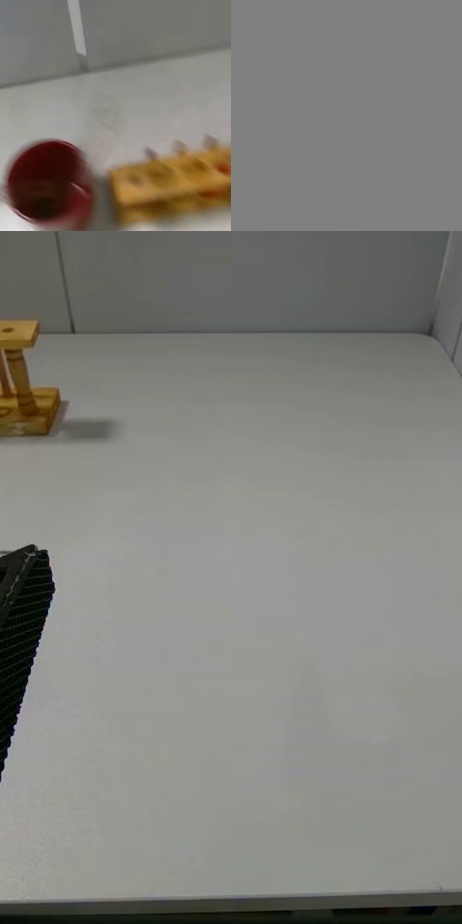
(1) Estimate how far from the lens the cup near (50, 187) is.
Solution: I'd estimate 37.1 centimetres.
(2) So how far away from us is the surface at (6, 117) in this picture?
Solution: The depth is 46.1 centimetres.
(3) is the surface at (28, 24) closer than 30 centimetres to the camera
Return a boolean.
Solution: false
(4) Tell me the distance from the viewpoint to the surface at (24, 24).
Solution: Roughly 39.0 centimetres from the viewpoint.
